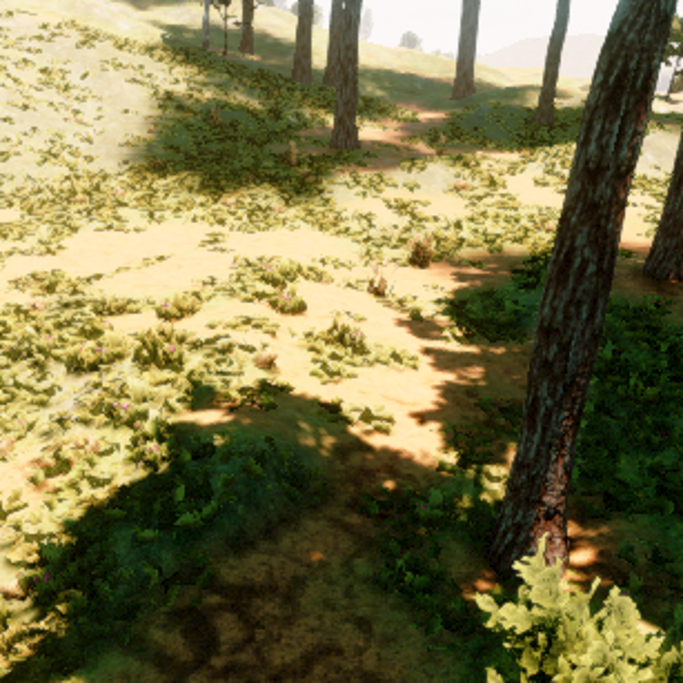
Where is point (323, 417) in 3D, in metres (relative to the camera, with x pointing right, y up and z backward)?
(-0.23, -1.11, -9.98)

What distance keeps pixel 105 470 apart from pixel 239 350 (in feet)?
10.6

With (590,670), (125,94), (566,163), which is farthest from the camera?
(125,94)

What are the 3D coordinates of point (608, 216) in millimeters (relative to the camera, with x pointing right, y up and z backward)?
(2296, 1029, -6160)

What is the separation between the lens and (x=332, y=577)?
7295mm

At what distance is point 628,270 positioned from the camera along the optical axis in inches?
617

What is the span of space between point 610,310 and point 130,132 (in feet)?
70.1

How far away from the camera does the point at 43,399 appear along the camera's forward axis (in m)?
11.1

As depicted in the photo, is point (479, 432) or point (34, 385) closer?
point (479, 432)

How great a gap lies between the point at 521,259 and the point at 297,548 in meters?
12.2

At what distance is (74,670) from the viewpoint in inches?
250

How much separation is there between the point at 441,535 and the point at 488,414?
3.29 m

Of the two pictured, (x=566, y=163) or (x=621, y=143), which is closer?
(x=621, y=143)

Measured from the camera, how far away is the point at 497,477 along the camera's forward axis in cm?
915

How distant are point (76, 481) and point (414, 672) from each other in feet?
16.1

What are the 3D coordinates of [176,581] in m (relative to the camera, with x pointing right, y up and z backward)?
(-1.65, -2.45, -7.02)

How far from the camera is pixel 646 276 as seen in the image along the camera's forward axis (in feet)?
50.0

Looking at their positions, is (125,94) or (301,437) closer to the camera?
(301,437)

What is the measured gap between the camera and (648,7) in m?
5.68

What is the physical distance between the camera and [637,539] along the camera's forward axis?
303 inches

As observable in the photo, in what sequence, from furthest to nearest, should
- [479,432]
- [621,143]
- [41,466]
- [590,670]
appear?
[479,432] > [41,466] > [621,143] > [590,670]

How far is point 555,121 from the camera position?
1293 inches

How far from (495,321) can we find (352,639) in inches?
353
